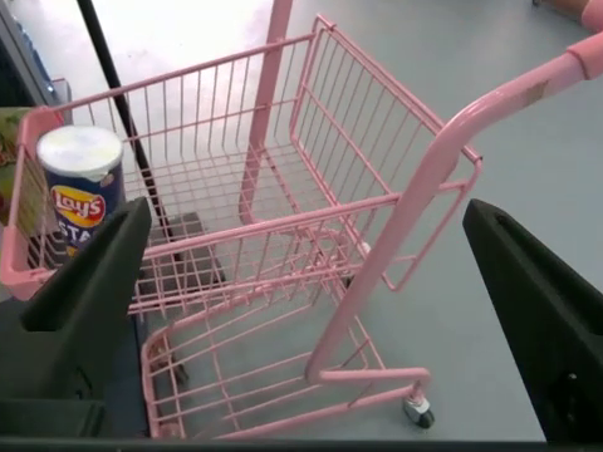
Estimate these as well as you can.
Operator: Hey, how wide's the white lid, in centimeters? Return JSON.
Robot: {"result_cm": 6.9}
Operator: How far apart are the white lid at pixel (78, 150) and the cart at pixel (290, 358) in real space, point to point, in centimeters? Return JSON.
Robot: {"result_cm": 81.9}
